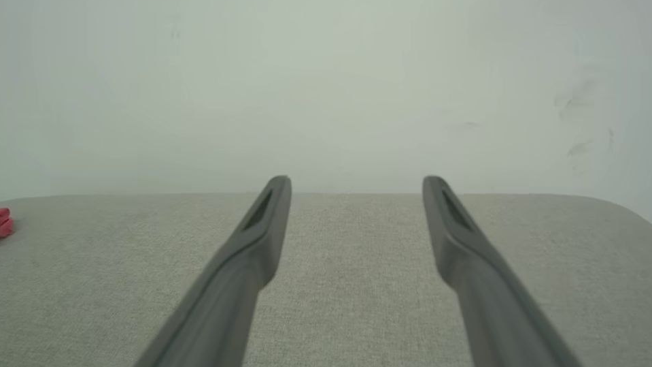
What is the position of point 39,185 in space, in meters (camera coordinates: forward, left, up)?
(0.847, 0.698, -0.005)

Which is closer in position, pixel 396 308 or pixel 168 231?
pixel 396 308

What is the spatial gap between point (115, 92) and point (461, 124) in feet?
2.299

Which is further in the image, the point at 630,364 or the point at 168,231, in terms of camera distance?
the point at 168,231

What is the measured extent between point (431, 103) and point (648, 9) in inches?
14.97

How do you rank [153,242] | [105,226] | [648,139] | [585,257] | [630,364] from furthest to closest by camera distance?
[648,139] > [105,226] > [153,242] > [585,257] > [630,364]

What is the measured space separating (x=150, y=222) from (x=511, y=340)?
1.642ft

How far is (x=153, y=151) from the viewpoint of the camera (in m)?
0.747

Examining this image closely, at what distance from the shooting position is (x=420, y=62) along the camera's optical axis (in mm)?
570

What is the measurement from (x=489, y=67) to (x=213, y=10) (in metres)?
0.506

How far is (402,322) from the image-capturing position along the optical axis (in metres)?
0.278

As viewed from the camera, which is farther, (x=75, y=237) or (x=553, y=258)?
(x=75, y=237)

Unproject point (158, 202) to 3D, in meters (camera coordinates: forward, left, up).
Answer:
(0.553, 0.266, -0.030)

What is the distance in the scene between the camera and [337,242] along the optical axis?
38.6 cm

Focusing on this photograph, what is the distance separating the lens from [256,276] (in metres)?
0.083

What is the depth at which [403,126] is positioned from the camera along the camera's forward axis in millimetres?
622

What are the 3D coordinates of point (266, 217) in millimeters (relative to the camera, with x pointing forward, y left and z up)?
(91, 16, -9)

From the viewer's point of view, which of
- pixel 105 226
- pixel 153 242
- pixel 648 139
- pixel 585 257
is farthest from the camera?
pixel 648 139

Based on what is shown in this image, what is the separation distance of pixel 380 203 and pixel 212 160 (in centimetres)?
41.1

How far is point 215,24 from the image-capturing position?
0.610m

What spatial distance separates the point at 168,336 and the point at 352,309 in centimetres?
25.0

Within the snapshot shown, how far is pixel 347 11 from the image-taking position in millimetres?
559

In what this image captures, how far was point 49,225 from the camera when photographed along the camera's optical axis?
49.9 cm
